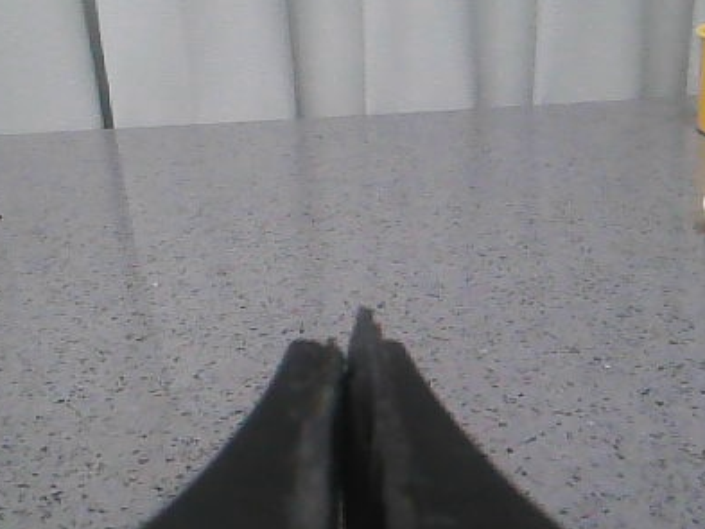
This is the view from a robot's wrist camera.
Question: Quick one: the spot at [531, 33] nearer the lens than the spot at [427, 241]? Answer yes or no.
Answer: no

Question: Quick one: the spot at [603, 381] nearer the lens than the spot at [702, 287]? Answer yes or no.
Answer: yes

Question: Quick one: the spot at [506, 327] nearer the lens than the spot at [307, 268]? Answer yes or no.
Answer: yes

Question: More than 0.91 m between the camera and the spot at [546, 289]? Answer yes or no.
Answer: no

